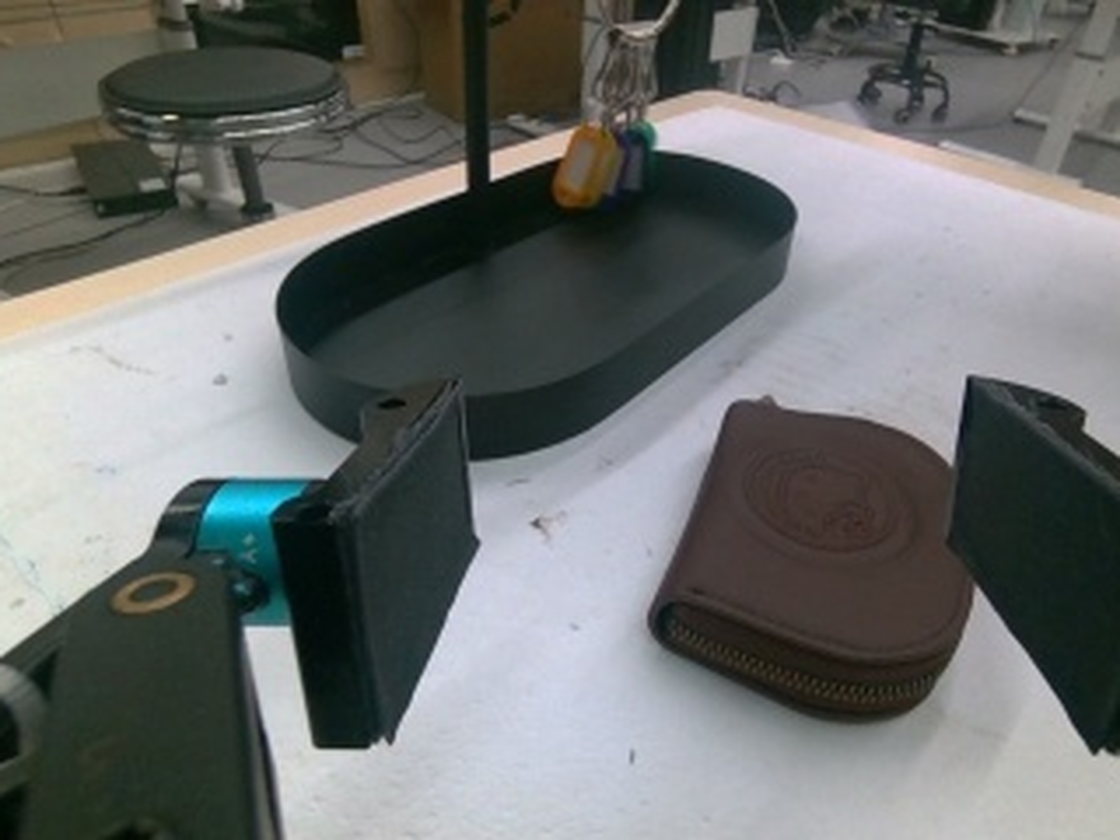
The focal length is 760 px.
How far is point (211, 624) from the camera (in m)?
0.061
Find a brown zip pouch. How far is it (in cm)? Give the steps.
Pixel: (817, 586)
Opposite edges: (693, 510), (967, 615)
Apparent span = √((967 - 693)² + (615 - 510)²) = 293 px
Real span ≈ 8.3 cm
Distance = focal length × real span / apparent span = 760 × 8.3 / 293 = 21.5 cm
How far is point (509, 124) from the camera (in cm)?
254.6
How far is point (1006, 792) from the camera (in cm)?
19.8
